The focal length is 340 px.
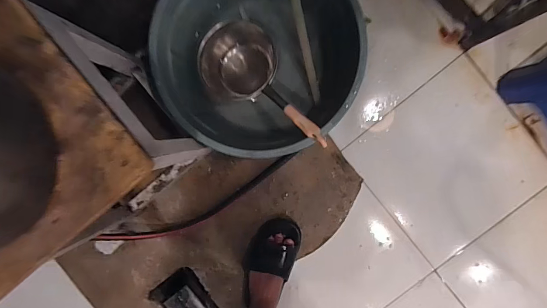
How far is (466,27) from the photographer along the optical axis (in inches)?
32.39

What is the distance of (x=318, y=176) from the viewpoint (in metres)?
0.888

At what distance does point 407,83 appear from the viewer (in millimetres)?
864

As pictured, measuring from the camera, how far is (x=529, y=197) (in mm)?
858

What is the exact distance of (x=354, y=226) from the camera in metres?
0.894

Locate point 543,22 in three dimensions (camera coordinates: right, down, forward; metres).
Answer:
(0.668, -0.325, 0.843)

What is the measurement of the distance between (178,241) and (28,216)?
0.529 metres

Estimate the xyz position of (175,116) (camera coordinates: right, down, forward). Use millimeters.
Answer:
(-200, -77, 698)

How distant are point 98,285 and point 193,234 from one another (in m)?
0.311

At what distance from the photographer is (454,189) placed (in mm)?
887

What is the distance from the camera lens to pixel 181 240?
917mm

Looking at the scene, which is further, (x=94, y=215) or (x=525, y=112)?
(x=525, y=112)

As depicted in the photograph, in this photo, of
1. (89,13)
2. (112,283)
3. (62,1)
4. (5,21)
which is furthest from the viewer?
(112,283)

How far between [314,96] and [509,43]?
0.506 m

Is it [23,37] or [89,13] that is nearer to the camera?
[23,37]

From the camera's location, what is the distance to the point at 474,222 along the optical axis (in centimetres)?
88.1

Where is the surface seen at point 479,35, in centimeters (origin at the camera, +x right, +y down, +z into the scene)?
(49.0, -28.2, 81.1)

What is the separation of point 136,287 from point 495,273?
3.102ft

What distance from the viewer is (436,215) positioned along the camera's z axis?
0.893 m

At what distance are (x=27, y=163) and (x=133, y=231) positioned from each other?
56.6 centimetres

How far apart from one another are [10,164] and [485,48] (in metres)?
0.973

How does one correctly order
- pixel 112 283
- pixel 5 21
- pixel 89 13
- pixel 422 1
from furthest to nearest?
pixel 112 283 > pixel 422 1 > pixel 89 13 > pixel 5 21
